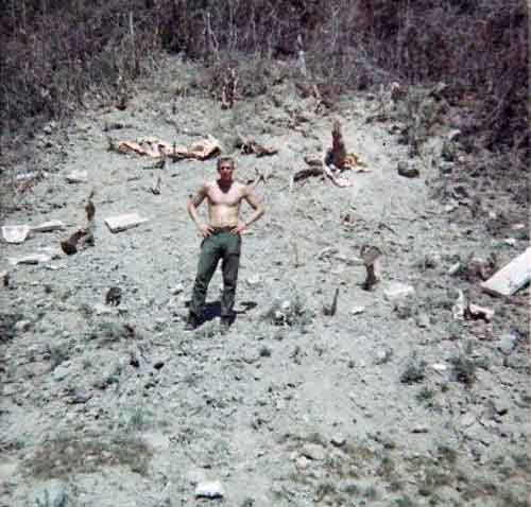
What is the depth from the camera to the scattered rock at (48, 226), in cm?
765.2
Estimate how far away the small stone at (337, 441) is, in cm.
473.4
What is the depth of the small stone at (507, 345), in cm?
594.9
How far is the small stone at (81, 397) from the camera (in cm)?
510.5
